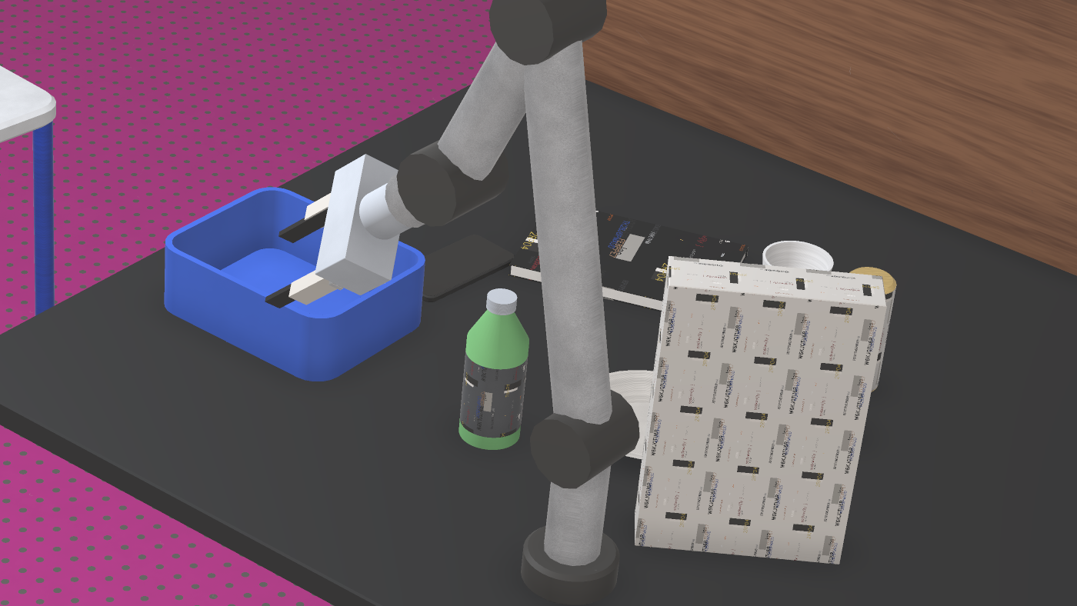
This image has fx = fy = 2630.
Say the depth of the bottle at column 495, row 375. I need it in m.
2.64
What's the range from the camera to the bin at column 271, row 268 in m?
2.94
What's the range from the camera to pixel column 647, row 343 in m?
2.88
